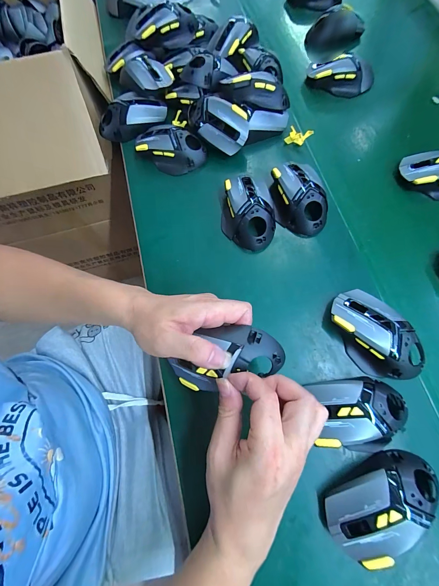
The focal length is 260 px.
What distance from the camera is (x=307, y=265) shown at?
36.1cm

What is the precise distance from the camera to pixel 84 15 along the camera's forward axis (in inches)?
26.35

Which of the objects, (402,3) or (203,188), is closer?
(203,188)

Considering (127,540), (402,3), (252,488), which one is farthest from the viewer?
(402,3)

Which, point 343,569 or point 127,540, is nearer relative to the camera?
point 343,569

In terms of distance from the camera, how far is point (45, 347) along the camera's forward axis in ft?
1.376

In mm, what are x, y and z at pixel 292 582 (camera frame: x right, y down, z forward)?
(71, 283, 258)

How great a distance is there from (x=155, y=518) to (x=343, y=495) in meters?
0.252

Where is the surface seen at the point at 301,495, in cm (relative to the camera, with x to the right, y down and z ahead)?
(8.9, 21.8, 28.4)

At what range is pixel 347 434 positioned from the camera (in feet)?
0.876

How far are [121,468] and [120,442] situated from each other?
33 millimetres

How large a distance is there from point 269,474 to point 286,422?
3.9 centimetres

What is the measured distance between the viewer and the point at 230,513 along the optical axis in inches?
7.92

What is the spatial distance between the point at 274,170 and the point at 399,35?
0.576 meters

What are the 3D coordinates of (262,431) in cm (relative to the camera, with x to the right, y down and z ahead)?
(3.3, 10.6, 20.2)

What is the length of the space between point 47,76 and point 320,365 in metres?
0.573

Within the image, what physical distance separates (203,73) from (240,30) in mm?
144

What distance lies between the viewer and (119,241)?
867mm

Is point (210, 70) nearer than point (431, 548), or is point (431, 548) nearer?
point (431, 548)

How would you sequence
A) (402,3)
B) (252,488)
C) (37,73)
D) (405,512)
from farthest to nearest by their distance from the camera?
(402,3), (37,73), (405,512), (252,488)

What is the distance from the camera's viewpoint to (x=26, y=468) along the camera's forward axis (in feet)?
0.787

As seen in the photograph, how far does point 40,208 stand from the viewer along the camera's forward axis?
681 mm

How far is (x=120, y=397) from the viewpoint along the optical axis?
0.415 m
